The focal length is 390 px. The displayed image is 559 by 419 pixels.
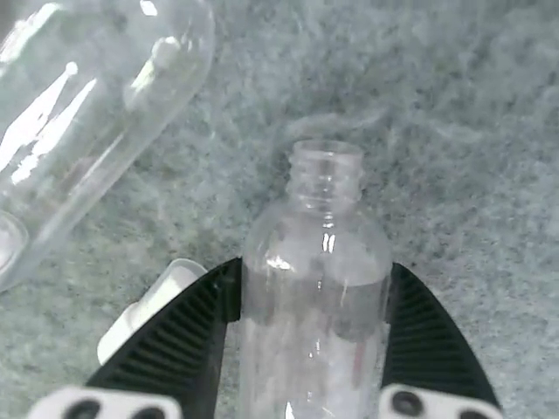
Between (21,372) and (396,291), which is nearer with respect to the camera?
(396,291)

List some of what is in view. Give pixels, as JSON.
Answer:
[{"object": "uncapped clear bottle", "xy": [318, 254]}]

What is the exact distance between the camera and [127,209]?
0.13 m

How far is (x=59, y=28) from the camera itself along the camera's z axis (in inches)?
4.23

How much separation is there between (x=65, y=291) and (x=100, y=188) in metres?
0.04

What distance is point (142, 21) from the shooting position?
0.11m

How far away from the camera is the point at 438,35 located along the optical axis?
105 mm

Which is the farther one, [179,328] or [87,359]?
[87,359]

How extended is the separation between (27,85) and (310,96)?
82 mm

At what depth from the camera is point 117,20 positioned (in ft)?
0.35

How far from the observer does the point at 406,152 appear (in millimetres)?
118

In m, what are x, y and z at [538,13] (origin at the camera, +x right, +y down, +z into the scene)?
(0.066, -0.052, 0.103)

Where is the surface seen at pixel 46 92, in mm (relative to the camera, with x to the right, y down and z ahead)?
(-70, -34, 115)

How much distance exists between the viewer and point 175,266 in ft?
0.43

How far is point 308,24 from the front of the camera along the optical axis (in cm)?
10.5

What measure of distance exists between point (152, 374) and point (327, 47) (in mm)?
92

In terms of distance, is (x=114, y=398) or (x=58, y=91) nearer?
(x=114, y=398)

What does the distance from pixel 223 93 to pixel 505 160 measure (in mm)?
86
